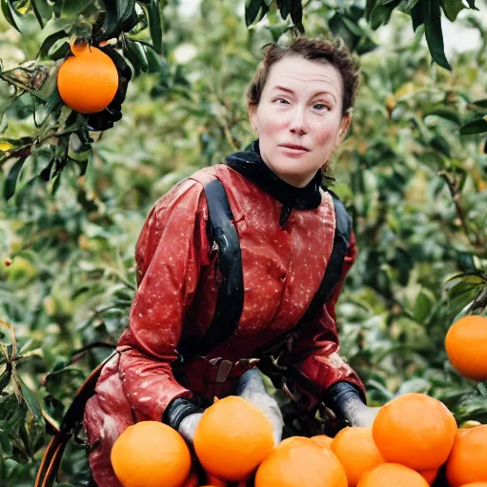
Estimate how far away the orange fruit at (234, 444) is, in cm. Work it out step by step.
Opposite edges: (259, 410), (206, 472)
Actual size ≈ 10.3 cm
Size in pixels = sqrt((259 - 206)^2 + (472 - 410)^2) = 82 px
Focal length ≈ 790 px
Depth = focal length * actual size / size in pixels = 790 * 10.3 / 82 = 99.2 cm
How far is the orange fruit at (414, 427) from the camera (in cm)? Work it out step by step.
Opposite edges: (371, 432), (456, 432)
Actual size ≈ 10.8 cm
Size in pixels = 456 - 371 = 85 px
Depth = focal length * actual size / size in pixels = 790 * 10.8 / 85 = 100.4 cm
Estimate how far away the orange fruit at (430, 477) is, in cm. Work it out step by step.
Opposite edges: (419, 472), (438, 472)
Actual size ≈ 2.5 cm
Size in pixels = 438 - 419 = 19 px
Depth = focal length * actual size / size in pixels = 790 * 2.5 / 19 = 103.9 cm
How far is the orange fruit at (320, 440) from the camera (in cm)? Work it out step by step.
Opposite edges: (310, 438), (331, 444)
Actual size ≈ 3.1 cm
Size in pixels = sqrt((331 - 310)^2 + (444 - 438)^2) = 22 px
Depth = focal length * actual size / size in pixels = 790 * 3.1 / 22 = 111.3 cm
